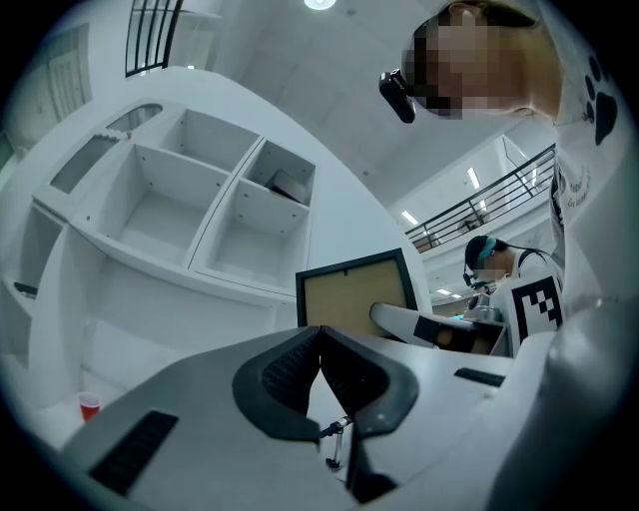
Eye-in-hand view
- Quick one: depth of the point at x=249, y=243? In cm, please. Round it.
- The depth is 59 cm.
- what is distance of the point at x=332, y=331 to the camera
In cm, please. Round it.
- Depth: 10 cm.
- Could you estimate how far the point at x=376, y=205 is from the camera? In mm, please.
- Around 1546 mm.
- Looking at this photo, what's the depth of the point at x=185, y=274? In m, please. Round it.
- 0.26 m from the camera.
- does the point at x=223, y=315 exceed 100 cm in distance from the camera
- No.
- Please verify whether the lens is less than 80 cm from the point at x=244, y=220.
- Yes.
